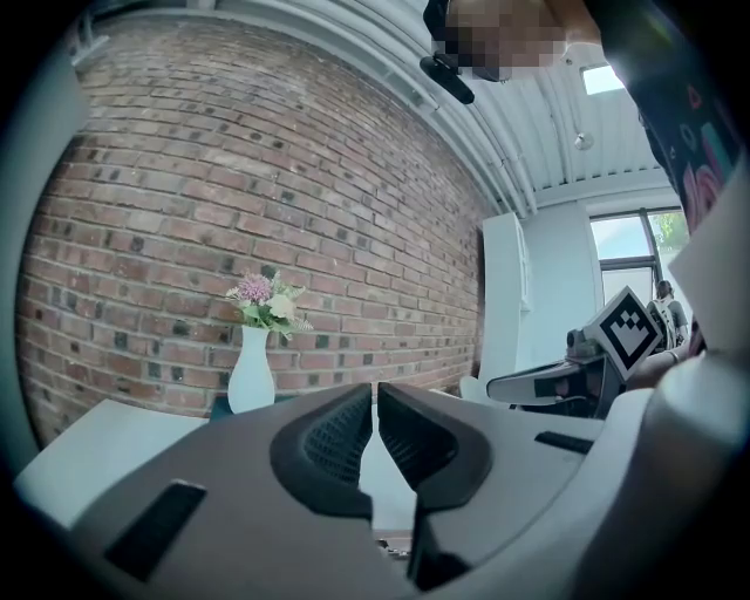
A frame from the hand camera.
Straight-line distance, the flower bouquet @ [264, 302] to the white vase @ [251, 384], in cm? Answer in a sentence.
The flower bouquet @ [264, 302] and the white vase @ [251, 384] sit about 17.8 centimeters from each other.
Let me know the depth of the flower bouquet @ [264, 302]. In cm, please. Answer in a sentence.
The z-distance from the camera to the flower bouquet @ [264, 302] is 31.3 centimeters.
